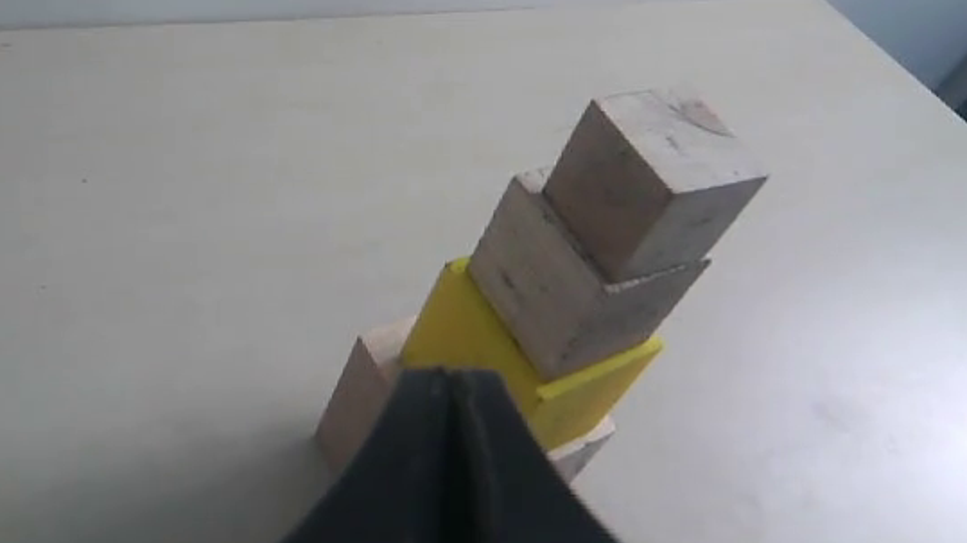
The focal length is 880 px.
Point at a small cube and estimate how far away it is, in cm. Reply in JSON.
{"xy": [652, 178], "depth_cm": 24.0}
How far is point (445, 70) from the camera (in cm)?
64.2
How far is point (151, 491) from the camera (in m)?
0.363
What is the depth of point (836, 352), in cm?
56.9
